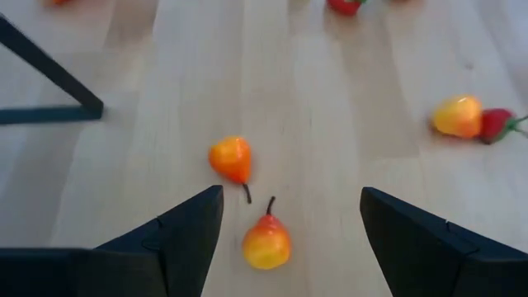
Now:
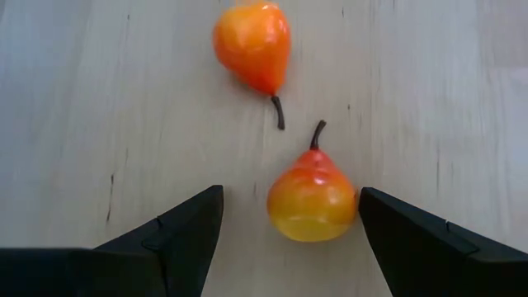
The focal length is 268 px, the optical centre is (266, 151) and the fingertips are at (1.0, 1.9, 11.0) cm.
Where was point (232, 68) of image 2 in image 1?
[219, 170]
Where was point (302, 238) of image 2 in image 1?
[262, 266]
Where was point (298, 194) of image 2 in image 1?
[260, 240]
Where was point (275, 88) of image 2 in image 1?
[244, 180]
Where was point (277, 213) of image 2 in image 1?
[248, 252]
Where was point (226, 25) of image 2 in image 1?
[216, 150]
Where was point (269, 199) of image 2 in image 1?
[243, 244]
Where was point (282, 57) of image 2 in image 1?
[247, 163]
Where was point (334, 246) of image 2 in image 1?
[281, 271]
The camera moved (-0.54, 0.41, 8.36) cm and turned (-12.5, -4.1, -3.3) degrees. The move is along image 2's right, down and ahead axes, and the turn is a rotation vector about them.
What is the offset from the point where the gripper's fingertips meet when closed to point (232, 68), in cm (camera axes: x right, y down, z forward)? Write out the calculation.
Match in image 1: (219, 170)
Lens distortion: small
Without the rotation = (219, 170) rotated by (12.5, 4.1, 3.3) degrees = (239, 109)
Disparity in y = 109 − 68 = 41 px
Pixels from centre = 109 − 151 = -42 px
Depth = (focal length × move down − pixels from centre × move ahead) / disparity = (268 × 0.41 − (-42) × 8.36) / 41 = (109.88 − (-351.12)) / 41 = 461 / 41 = 11.2 cm
Right of the camera = (x − centre x) × depth / focal length = (232 − 266) × 11.2 / 268 = -1.4 cm
Down from the camera = (y − centre y) × depth / focal length = (68 − 151) × 11.2 / 268 = -3.5 cm
Offset = (right, down, depth) − fingertips = (-1.4, -3.5, 11.2) − (1.0, 1.9, 11.0) = (-2.4, -5.4, 0.2) cm
Would closing now pinch that exact spot? no
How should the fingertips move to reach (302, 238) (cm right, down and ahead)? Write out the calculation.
Match in image 1: (262, 266)
Lens distortion: small
Without the rotation = (262, 266) rotated by (12.5, 4.1, 3.3) degrees = (276, 202)
Disparity in y = 202 − 238 = -36 px
Pixels from centre = 202 − 151 = 51 px
Depth = (focal length × move down − pixels from centre × move ahead) / disparity = (268 × 0.41 − 51 × 8.36) / (-36) = (109.88 − 426.36) / (-36) = -316.48 / (-36) = 8.8 cm
Right of the camera = (x − centre x) × depth / focal length = (302 − 266) × 8.8 / 268 = 1.2 cm
Down from the camera = (y − centre y) × depth / focal length = (238 − 151) × 8.8 / 268 = 2.9 cm
Offset = (right, down, depth) − fingertips = (1.2, 2.9, 8.8) − (1.0, 1.9, 11.0) = (0.2, 1.0, -2.2) cm
Would closing now pinch that exact spot? yes
